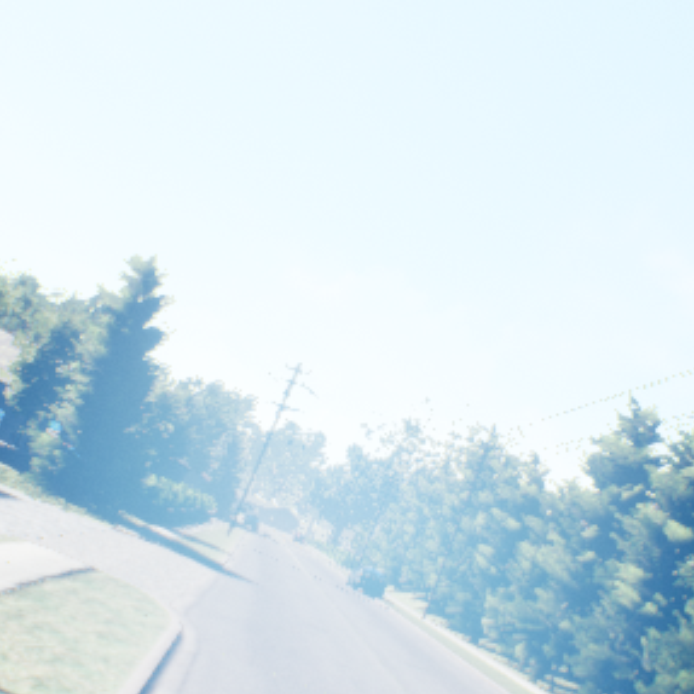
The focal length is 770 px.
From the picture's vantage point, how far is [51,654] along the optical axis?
7469 millimetres

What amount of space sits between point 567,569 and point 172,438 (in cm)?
1818

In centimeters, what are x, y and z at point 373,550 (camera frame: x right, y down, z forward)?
(253, 1965, 7181)

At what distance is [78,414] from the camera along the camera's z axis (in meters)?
29.5

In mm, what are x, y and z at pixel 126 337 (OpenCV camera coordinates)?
(-8503, -167, 30117)

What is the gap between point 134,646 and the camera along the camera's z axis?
9105 millimetres

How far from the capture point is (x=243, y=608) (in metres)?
17.2

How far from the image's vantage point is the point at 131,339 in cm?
3023

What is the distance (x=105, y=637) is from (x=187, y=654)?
5.76 feet

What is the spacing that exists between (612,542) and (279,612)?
1649 cm

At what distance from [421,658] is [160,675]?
14842mm

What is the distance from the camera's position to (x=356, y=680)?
1350 cm

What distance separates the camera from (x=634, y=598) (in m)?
24.0

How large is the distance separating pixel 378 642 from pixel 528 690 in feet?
20.2

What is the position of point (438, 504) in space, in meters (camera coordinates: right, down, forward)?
(7.00, 12.32, 58.01)

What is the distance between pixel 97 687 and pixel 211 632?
5.90 meters

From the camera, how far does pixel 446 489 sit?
58036mm

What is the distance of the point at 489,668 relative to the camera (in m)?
26.7
